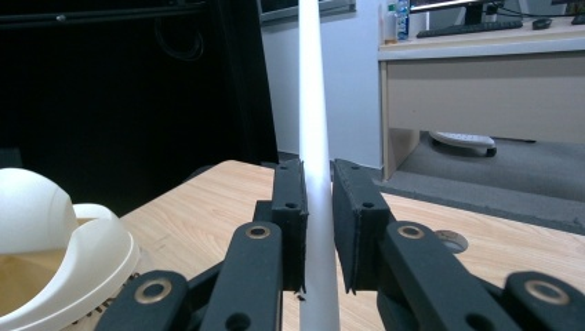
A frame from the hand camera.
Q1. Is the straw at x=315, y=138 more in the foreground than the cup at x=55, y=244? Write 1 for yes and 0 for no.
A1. 1

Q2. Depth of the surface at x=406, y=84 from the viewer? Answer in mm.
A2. 1445 mm

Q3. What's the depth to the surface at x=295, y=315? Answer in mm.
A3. 340 mm

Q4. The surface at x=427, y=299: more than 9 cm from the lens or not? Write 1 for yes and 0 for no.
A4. 0

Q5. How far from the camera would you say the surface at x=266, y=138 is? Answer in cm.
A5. 188.9 cm

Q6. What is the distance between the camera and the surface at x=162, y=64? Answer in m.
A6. 1.481 m

